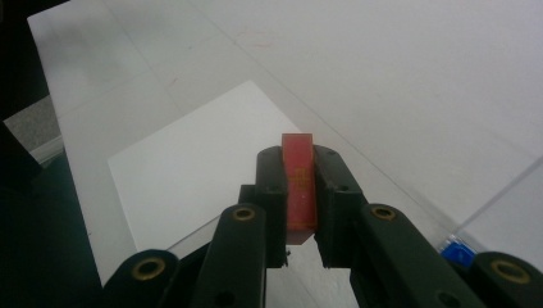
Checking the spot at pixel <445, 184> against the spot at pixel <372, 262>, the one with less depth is the spot at pixel <372, 262>.
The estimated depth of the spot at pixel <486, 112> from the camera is 0.215m.
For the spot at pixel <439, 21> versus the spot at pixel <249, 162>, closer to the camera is the spot at pixel <249, 162>.
